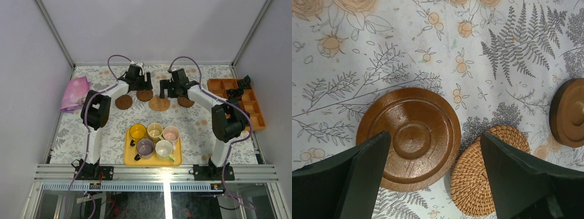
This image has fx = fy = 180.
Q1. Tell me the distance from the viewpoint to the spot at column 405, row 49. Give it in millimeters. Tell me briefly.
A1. Close to 180 mm.

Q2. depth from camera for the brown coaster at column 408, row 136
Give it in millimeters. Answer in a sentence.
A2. I'd estimate 183 mm.

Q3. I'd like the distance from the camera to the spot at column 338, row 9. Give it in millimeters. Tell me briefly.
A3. Roughly 156 mm from the viewpoint.

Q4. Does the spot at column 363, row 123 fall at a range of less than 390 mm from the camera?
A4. yep

